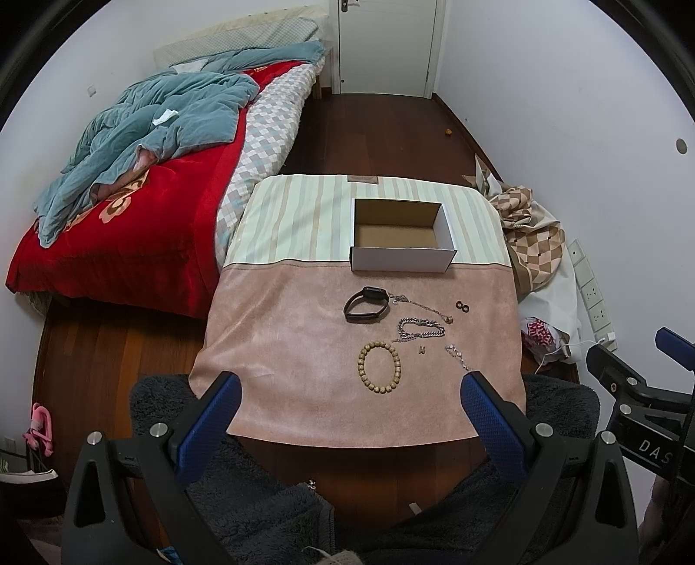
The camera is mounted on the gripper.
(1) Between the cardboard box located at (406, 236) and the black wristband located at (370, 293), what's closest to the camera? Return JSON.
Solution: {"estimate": "black wristband"}
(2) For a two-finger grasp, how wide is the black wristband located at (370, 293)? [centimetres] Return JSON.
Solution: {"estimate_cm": 7.5}
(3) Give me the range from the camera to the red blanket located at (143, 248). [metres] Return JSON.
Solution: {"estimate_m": 0.508}
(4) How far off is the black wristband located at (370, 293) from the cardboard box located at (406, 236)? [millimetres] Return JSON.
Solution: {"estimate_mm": 167}
